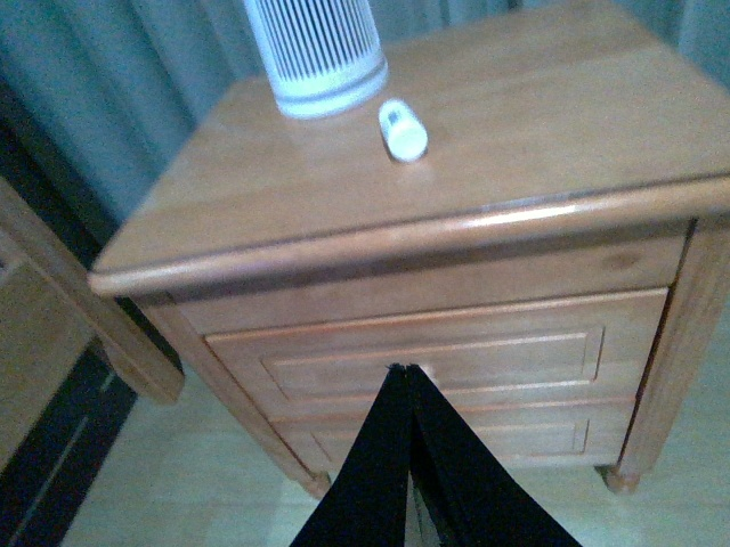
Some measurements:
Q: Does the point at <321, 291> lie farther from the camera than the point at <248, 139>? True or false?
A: false
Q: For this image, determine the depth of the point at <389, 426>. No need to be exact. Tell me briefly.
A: Looks like 8 cm.
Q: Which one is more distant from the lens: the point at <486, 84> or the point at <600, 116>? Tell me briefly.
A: The point at <486, 84>, it's more distant.
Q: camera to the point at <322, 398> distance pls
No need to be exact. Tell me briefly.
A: It's 46 cm away.
